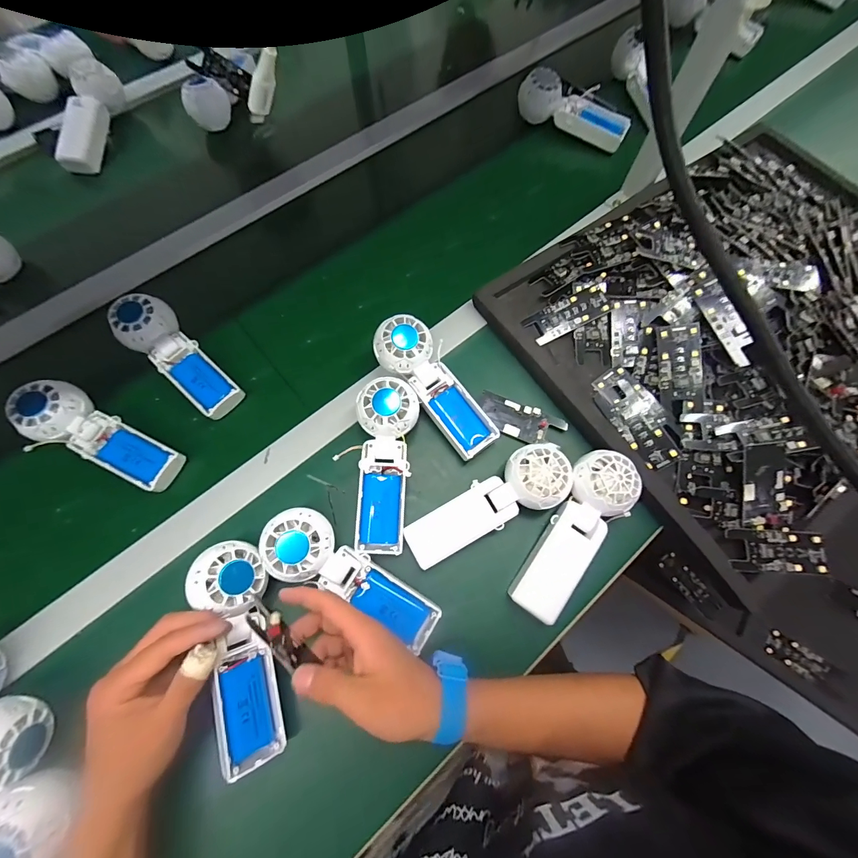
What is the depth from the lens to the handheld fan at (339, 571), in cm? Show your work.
Opposite edges: (263, 529), (438, 622)
Real size parallel to the image plane ≈ 18.0 cm
Size in pixels = √((438 − 263)² + (622 − 529)²) = 198 px
Focal length ≈ 380 px
Distance from the camera = focal length × real size ÷ size in pixels = 380 × 18.0 ÷ 198 = 34.5 cm
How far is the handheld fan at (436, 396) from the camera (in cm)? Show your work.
Opposite edges: (384, 320), (483, 450)
Real size parallel to the image plane ≈ 17.8 cm
Size in pixels = √((483 − 384)² + (450 − 320)²) = 163 px
Distance from the camera = focal length × real size ÷ size in pixels = 380 × 17.8 ÷ 163 = 41.5 cm
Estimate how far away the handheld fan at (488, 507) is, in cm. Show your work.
Opposite edges: (405, 542), (569, 460)
Real size parallel to the image plane ≈ 17.9 cm
Size in pixels = √((569 − 405)² + (542 − 460)²) = 183 px
Distance from the camera = focal length × real size ÷ size in pixels = 380 × 17.9 ÷ 183 = 37.2 cm
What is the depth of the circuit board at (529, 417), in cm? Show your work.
Opposite edges: (479, 401), (567, 429)
Real size parallel to the image plane ≈ 10.5 cm
Size in pixels = √((567 − 479)² + (429 − 401)²) = 92 px
Distance from the camera = focal length × real size ÷ size in pixels = 380 × 10.5 ÷ 92 = 43.4 cm
